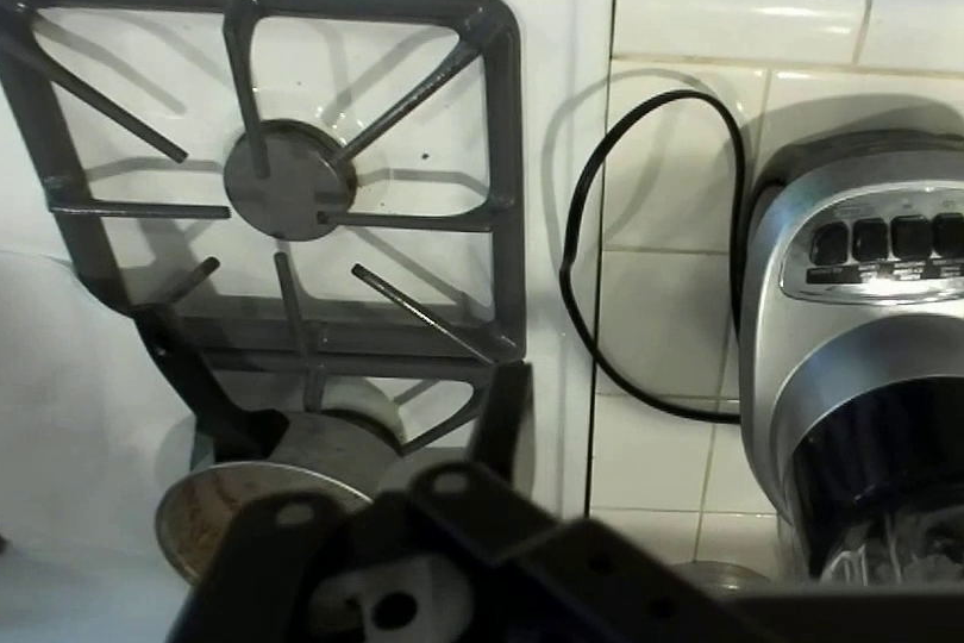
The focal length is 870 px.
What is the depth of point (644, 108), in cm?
41.1
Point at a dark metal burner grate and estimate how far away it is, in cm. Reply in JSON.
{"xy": [288, 169], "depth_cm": 48.2}
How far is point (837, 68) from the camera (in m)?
0.439
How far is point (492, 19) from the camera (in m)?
0.422
